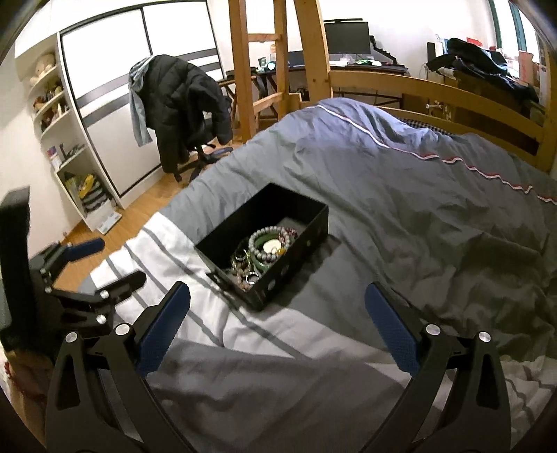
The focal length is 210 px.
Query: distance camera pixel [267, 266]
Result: 0.311 m
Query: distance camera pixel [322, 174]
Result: 0.414 m
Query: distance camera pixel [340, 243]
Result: 0.334 m
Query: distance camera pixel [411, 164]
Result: 0.422 m
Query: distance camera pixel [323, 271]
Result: 0.301 m
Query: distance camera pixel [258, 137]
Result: 0.501 m
